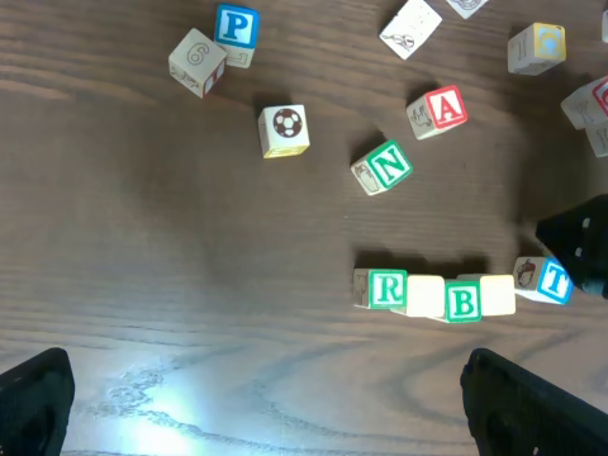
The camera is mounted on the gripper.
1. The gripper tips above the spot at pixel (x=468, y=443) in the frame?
yes
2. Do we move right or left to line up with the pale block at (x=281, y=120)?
right
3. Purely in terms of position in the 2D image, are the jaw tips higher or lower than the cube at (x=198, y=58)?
lower
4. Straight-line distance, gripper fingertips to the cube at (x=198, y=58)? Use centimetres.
25.0 centimetres
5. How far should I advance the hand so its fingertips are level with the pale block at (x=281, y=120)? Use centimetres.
22.7 centimetres
